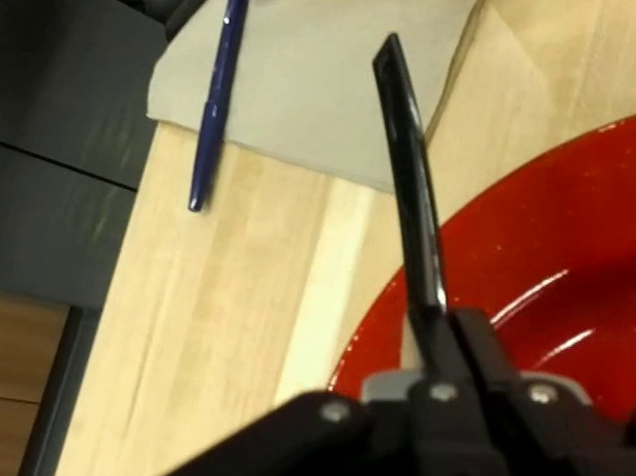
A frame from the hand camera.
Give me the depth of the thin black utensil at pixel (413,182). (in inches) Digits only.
6.9

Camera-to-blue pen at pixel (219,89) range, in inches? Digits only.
15.9

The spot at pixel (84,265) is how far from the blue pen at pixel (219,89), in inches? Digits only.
84.1

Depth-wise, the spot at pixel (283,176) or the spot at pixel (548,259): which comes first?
spot at pixel (548,259)

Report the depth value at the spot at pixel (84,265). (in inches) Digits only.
95.2

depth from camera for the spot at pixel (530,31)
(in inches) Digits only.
10.7

